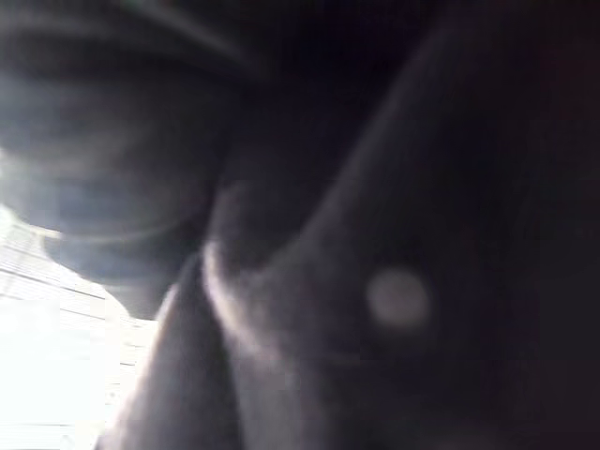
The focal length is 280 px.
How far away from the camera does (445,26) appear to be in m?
0.07

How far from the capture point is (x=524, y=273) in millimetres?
62

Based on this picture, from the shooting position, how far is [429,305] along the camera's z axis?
6.4cm

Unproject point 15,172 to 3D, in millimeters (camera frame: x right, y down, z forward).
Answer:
(-84, -19, 86)

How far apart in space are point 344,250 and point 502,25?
2.73 inches

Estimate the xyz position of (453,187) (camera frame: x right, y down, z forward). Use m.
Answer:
(0.041, -0.012, 0.071)

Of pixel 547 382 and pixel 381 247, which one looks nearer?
pixel 547 382

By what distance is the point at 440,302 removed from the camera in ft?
0.21

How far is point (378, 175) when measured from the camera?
7.6cm

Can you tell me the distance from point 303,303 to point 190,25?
73 millimetres

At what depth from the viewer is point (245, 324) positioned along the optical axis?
69 mm

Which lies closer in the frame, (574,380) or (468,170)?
(574,380)

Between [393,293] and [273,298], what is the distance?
0.094 feet

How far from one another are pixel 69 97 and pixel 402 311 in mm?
99

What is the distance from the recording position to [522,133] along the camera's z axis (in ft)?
0.22

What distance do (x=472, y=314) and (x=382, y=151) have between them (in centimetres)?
4.5

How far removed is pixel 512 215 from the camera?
0.07 metres

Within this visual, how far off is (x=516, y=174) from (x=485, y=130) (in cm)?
1.3

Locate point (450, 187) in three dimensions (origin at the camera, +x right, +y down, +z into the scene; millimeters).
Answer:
(40, -12, 71)

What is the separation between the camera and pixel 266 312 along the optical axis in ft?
0.23
